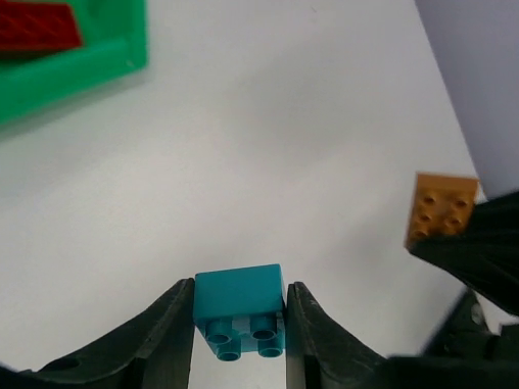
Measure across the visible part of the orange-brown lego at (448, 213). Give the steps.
Actual size ≈ 3.0 cm
Edge pixels: (413, 207), (469, 217)
Size in pixels = √((469 - 413)² + (217 - 207)²) = 57 px
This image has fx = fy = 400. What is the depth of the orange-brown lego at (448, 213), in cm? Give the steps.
Depth = focal length · actual size / size in pixels = 400 · 3.0 / 57 = 21.1 cm
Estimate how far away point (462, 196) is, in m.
0.210
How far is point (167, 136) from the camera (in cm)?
34.3
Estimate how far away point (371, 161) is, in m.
0.501
